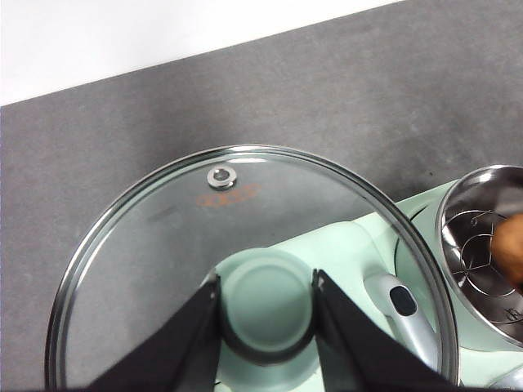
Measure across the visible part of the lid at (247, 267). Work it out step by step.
Real size ≈ 15.2 cm
Endpoints: (69, 265), (438, 271)
Size in the image = √((438 - 69)² + (271 - 265)²) = 369 px
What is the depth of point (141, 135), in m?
0.477
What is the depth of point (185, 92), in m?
0.507
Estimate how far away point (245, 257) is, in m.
0.114
